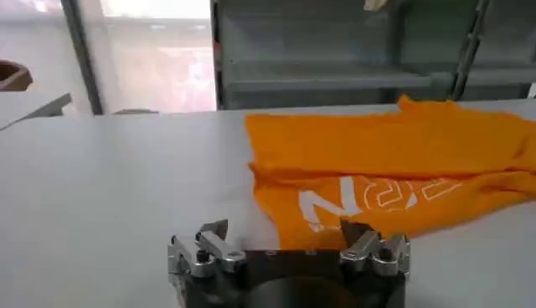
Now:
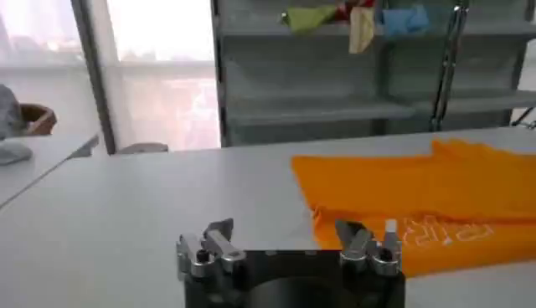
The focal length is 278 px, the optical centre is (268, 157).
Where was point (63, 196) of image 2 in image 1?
[7, 161]
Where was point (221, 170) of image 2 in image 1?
[214, 135]
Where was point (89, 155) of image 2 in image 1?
[59, 114]
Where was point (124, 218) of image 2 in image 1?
[82, 192]
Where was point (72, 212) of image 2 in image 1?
[14, 182]
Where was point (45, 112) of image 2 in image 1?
[18, 70]
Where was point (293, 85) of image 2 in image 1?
[297, 49]
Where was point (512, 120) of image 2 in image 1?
[531, 93]
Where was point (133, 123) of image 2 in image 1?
[122, 87]
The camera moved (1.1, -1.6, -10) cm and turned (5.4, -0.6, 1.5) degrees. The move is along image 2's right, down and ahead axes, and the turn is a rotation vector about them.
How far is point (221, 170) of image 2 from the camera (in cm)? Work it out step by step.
Same point in image 1: (214, 135)
Lens distortion: small
Without the rotation = (214, 135) rotated by (-5.4, 0.6, -1.5) degrees = (217, 163)
Parallax in y = 163 - 170 = -7 px, too small to triangulate
Depth: about 53.4 cm
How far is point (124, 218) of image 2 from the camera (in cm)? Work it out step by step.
Same point in image 1: (82, 192)
Lens distortion: small
Without the rotation = (82, 192) rotated by (-5.4, 0.6, -1.5) degrees = (84, 224)
Parallax in x = 84 - 124 = -40 px
Pixels from centre = 84 - 268 = -184 px
Depth = (focal length * move right - pixels from centre * move ahead) / parallax = (278 * 1.1 - (-184) * (-10)) / (-40) = (305.8 - 1840) / (-40) = -1534.2 / (-40) = 38.4 cm
